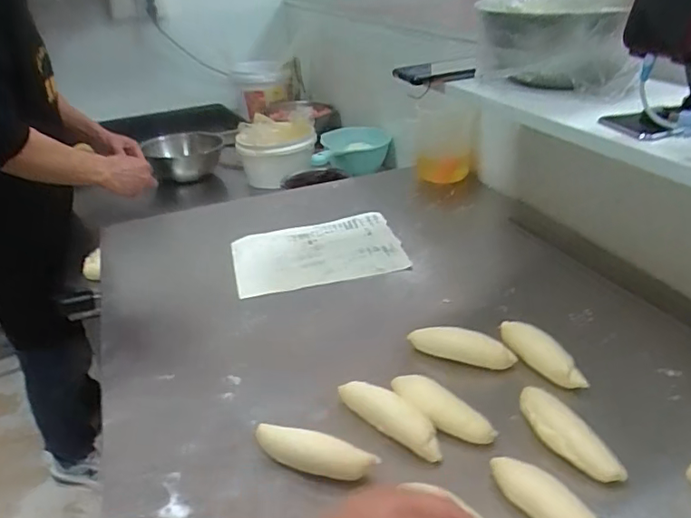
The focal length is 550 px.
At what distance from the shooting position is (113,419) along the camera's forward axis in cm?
56.3

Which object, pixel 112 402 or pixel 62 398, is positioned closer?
pixel 112 402

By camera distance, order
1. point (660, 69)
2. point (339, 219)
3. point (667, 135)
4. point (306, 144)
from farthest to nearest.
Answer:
1. point (306, 144)
2. point (339, 219)
3. point (660, 69)
4. point (667, 135)

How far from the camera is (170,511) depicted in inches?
18.26

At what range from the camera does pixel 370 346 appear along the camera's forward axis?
0.651 m

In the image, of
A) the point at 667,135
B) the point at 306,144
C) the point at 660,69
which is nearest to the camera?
the point at 667,135

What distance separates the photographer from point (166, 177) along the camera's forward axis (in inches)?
55.30

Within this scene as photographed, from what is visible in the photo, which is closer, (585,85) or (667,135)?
(667,135)

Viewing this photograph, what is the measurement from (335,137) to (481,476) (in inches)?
40.39

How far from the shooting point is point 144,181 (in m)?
1.090

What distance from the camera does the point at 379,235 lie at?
864mm

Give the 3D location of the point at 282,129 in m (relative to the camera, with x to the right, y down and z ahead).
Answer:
(-0.153, -0.314, 1.330)

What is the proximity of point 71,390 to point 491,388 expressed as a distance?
109.8 centimetres

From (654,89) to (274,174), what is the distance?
0.886 meters

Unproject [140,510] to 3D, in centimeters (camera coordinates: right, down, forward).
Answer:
(-17.5, 21.5, 46.7)

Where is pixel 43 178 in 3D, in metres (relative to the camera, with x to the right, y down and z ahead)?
(-0.549, -0.146, 0.994)

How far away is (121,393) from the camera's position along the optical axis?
59.9cm

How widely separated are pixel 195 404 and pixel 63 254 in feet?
2.193

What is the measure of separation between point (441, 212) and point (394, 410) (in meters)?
0.511

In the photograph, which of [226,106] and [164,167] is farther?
[226,106]

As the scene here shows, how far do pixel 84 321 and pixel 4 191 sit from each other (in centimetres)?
28.2

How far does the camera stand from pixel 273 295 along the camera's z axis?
0.743 metres

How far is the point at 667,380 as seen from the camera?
1.845 feet
